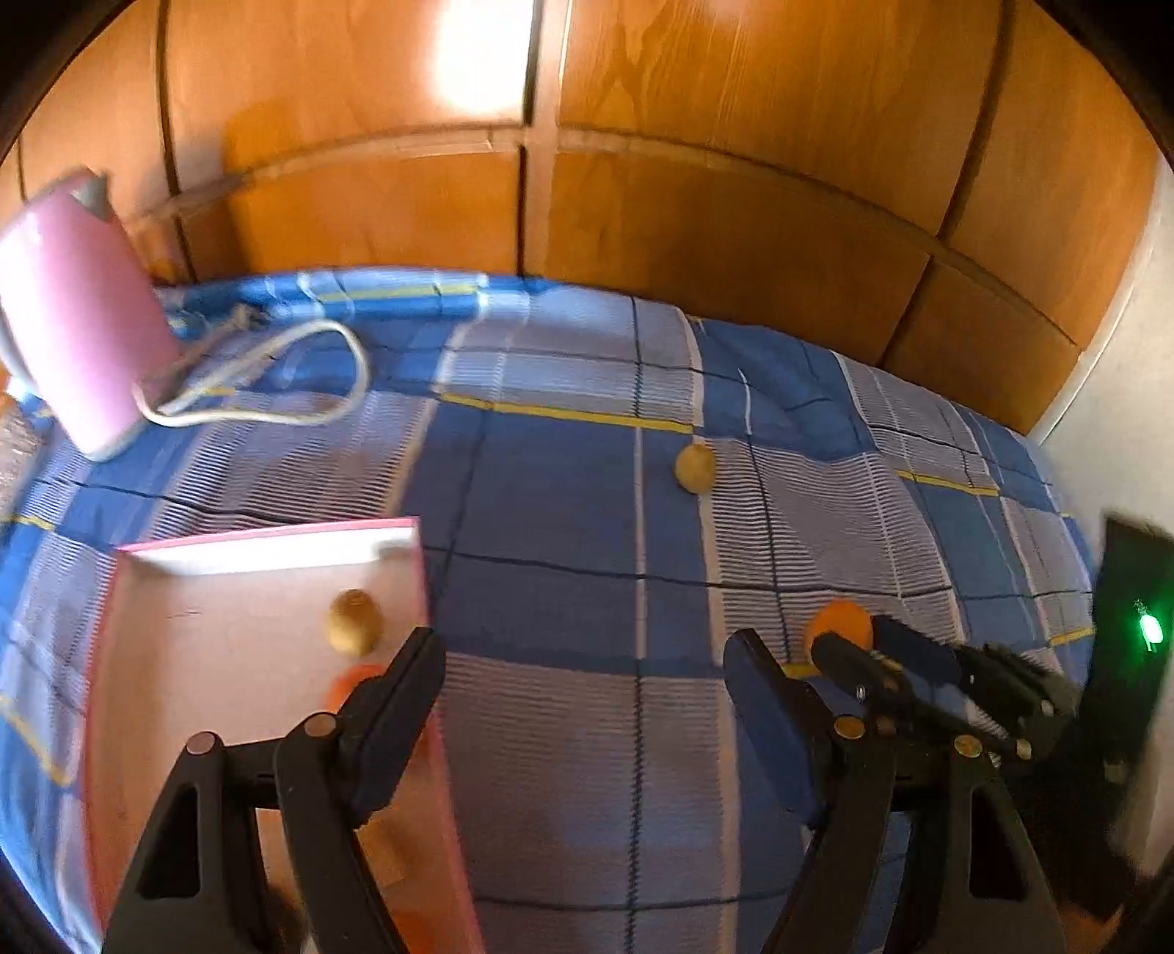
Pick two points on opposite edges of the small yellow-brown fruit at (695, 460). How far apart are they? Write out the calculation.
Real size ≈ 3.0 cm
Edge pixels: (695, 441), (695, 494)
Size in pixels = 494 - 441 = 53 px
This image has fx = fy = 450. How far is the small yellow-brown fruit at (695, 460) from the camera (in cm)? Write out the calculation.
Depth = focal length × real size / size in pixels = 450 × 3.0 / 53 = 25.5 cm
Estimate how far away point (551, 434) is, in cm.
27.1
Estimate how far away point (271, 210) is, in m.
0.269
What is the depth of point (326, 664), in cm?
16.7
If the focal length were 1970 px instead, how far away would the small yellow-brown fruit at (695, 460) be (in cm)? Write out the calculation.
Depth = focal length × real size / size in pixels = 1970 × 3.0 / 53 = 111.5 cm
